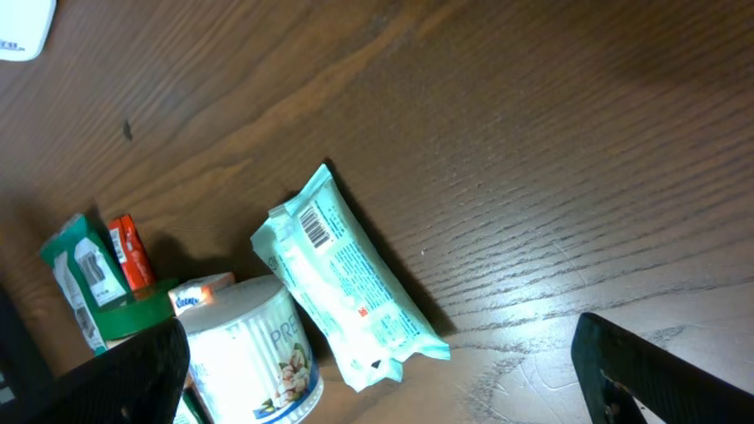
left or right the barcode at (318, 234)	left
the barcode at (318, 234) distance along gripper axis	132 mm
